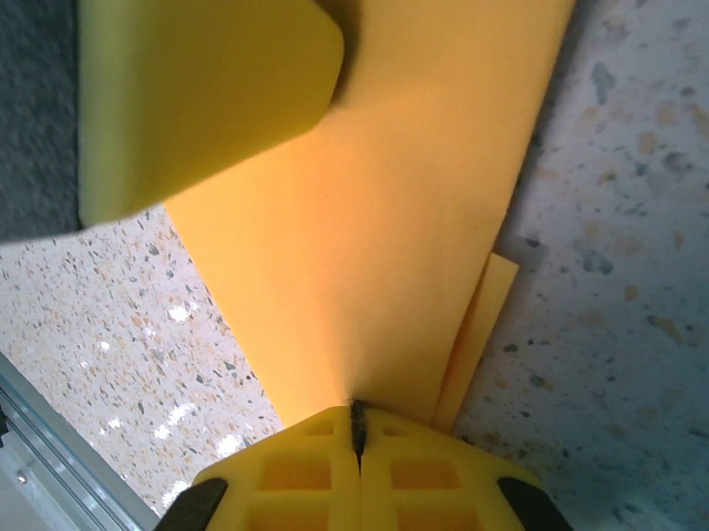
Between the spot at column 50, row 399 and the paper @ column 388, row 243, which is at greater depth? The spot at column 50, row 399.
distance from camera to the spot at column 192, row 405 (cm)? About 13.6 cm.
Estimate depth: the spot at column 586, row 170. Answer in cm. About 5.5 cm.
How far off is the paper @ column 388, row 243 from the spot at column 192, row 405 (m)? About 0.096 m.
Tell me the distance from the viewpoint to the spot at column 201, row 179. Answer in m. About 0.054 m.
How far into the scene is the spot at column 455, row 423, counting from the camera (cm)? About 8.0 cm.
